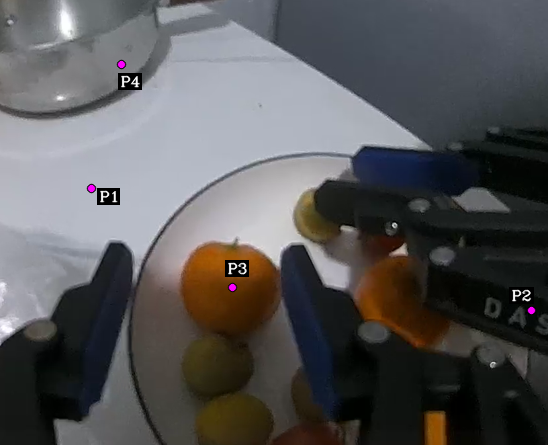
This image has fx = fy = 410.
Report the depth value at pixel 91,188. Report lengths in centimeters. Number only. 21.3
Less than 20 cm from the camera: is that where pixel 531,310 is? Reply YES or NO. YES
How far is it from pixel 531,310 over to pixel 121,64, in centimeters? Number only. 26.0
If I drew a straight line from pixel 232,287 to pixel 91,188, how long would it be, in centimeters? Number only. 11.8
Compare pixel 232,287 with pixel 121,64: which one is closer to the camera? pixel 232,287
